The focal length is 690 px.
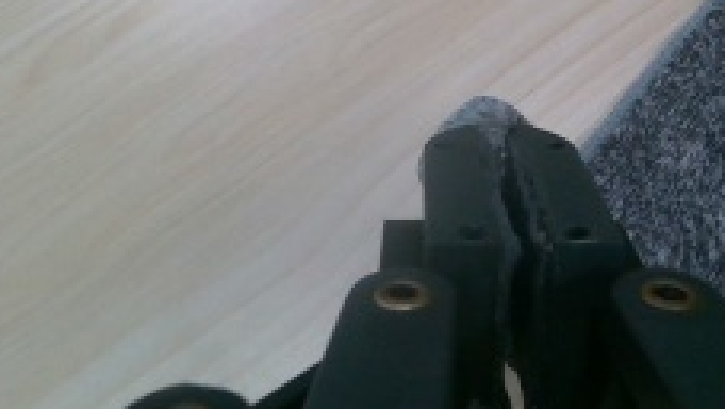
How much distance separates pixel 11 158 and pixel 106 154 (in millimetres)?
33

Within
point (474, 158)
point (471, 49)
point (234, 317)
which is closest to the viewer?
point (474, 158)

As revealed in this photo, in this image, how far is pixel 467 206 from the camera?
3.47 inches

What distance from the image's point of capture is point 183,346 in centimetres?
22.4

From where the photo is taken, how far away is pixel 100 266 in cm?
23.5

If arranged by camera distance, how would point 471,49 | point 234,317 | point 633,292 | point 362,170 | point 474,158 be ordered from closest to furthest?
point 633,292, point 474,158, point 234,317, point 362,170, point 471,49

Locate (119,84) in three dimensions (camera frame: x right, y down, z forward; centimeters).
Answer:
(-9.1, -4.6, 26.5)

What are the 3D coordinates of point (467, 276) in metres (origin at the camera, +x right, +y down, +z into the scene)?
(0.012, 0.008, 0.082)

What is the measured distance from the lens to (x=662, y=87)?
0.854 ft

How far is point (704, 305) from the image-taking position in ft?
0.23

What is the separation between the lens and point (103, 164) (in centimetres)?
25.1

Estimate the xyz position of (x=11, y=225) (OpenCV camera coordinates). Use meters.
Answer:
(-0.116, 0.006, 0.242)

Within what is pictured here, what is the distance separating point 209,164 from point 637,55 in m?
0.17

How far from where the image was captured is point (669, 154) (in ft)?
0.81

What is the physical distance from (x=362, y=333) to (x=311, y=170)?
7.21 inches

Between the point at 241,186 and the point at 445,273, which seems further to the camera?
the point at 241,186

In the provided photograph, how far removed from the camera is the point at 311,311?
0.747ft

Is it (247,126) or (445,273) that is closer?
(445,273)

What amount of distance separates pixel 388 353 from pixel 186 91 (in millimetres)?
217

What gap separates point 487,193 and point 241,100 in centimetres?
18.6

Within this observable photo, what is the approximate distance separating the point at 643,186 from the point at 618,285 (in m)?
0.18

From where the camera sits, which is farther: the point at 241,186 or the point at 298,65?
the point at 298,65

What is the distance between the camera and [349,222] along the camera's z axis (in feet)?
0.79
